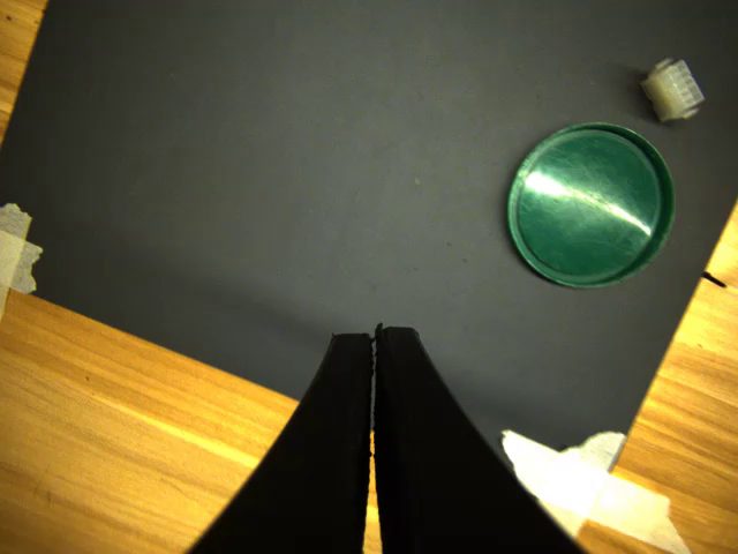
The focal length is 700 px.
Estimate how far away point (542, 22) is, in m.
0.354
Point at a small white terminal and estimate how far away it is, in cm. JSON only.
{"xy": [672, 90], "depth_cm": 32.9}
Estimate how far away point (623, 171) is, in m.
0.350
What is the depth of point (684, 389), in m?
0.370
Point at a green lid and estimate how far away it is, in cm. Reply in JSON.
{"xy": [592, 202], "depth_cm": 35.4}
